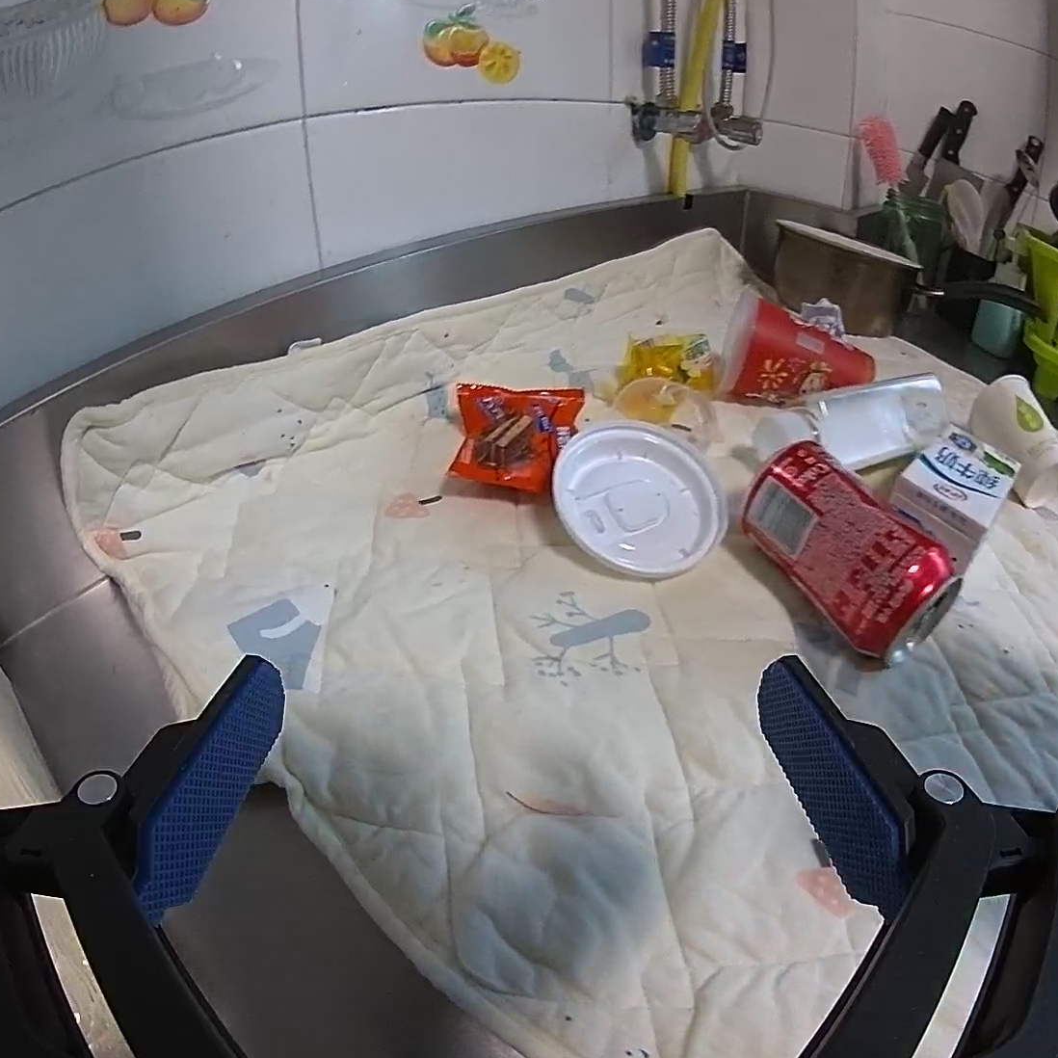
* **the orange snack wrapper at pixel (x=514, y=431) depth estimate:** 34.7 centimetres.
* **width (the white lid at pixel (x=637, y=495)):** 9.5 centimetres.
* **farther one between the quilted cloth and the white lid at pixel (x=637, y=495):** The white lid.
